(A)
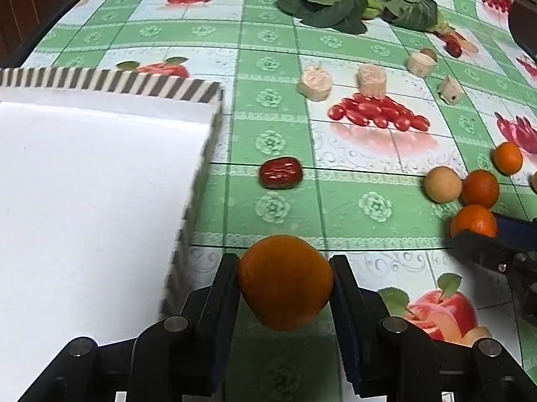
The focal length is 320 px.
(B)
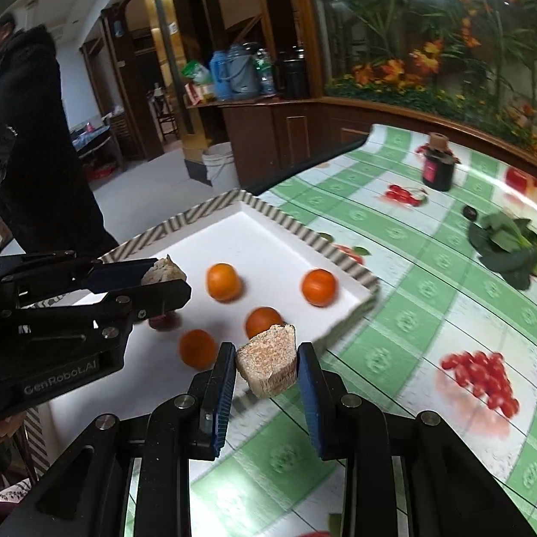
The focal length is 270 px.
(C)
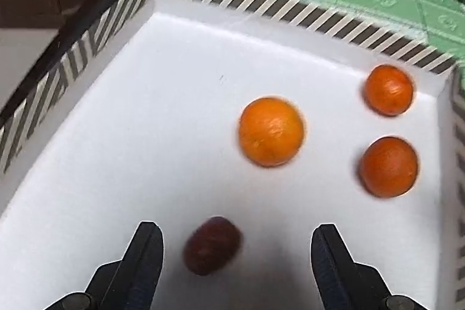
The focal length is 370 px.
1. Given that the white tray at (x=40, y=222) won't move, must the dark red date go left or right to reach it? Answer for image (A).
Left
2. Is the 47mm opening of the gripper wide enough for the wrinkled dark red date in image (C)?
Yes
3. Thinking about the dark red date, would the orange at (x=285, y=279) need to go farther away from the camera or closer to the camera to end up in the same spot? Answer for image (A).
Farther
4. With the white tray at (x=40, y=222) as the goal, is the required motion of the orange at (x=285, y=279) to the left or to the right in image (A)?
Left
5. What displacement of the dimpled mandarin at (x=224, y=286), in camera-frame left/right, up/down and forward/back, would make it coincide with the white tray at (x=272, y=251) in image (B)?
Right by 45mm, up by 38mm and forward by 57mm
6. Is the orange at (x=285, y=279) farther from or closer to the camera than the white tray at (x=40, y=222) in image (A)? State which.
Closer
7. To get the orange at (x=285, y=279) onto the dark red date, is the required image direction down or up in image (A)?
Up
